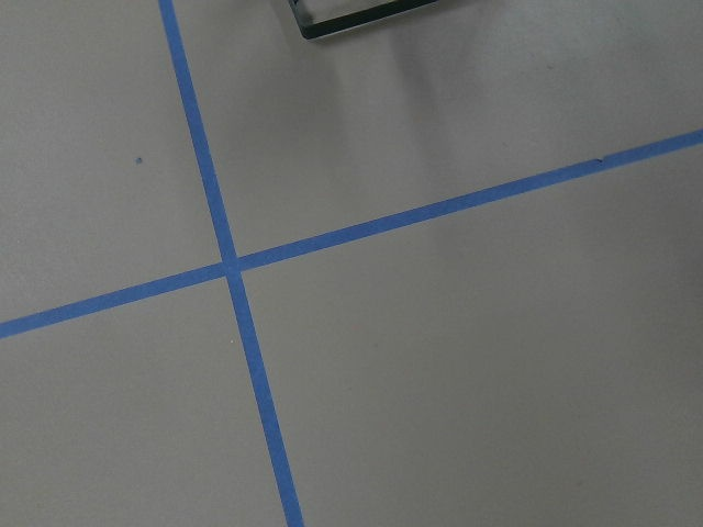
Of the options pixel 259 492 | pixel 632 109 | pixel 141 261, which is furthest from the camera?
pixel 632 109

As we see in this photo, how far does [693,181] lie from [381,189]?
0.224 m

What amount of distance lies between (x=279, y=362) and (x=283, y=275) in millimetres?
59

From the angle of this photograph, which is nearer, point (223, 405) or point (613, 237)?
point (223, 405)

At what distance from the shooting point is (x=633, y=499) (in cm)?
32.4

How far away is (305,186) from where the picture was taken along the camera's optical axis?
1.178ft

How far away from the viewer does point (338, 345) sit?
0.340 m

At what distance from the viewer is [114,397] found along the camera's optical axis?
332mm

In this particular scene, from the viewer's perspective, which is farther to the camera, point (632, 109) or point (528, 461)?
point (632, 109)

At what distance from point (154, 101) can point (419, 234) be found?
0.702 feet

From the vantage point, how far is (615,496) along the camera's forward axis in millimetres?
325

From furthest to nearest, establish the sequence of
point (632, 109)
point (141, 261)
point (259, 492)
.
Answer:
1. point (632, 109)
2. point (141, 261)
3. point (259, 492)

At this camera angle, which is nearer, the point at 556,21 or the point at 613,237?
the point at 613,237

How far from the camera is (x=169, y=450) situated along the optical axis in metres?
0.327

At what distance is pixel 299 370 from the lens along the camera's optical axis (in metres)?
0.337

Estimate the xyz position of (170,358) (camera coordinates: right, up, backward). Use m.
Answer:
(-0.119, -0.061, -0.337)

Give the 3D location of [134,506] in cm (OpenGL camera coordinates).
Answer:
(-13.7, -15.2, -32.1)

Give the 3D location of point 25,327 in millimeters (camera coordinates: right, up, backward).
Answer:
(-217, -41, -339)

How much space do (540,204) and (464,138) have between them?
0.072m

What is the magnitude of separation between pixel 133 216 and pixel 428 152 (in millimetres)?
212

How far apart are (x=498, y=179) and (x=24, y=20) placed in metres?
0.372

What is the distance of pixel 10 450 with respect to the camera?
326 mm

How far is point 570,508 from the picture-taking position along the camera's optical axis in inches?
12.72
